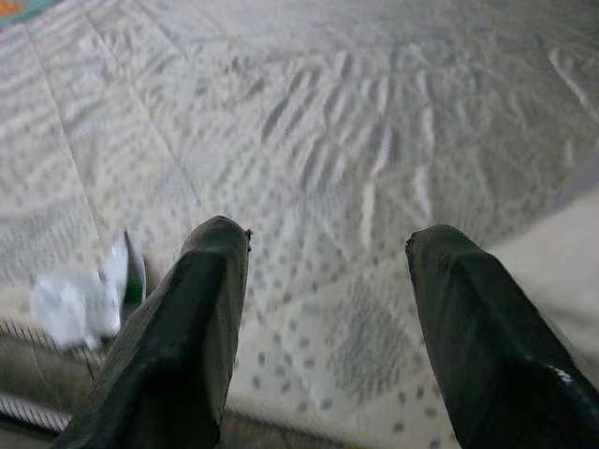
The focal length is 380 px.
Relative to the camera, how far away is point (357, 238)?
1.243 ft

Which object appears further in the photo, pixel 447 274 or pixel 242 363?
pixel 242 363

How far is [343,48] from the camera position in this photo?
65.9cm

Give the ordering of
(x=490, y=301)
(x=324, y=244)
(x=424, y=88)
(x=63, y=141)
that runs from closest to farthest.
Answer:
(x=490, y=301) → (x=324, y=244) → (x=63, y=141) → (x=424, y=88)

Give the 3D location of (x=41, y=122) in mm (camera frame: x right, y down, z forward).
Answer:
(-310, -120, 450)

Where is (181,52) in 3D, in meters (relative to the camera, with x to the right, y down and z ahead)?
(-0.187, -0.265, 0.590)

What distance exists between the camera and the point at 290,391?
279 mm

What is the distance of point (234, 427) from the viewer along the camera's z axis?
10.64 inches

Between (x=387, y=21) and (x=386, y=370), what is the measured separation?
2.326 ft

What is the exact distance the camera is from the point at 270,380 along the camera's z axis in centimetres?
28.2

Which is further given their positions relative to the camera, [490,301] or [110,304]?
[110,304]

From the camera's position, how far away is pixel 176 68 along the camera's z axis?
0.56m

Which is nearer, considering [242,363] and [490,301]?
[490,301]

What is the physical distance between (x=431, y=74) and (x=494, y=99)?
108mm

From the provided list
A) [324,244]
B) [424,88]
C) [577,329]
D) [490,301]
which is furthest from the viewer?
[424,88]

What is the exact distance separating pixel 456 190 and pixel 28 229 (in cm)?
44.8

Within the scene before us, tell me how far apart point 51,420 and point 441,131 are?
1.754 feet

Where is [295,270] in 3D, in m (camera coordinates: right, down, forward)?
(-0.005, 0.045, 0.346)

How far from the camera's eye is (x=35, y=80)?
50.4 cm

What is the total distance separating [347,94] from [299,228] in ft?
0.89

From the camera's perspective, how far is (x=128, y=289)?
299 millimetres

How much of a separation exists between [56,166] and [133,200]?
0.10 metres

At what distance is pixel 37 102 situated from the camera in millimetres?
474
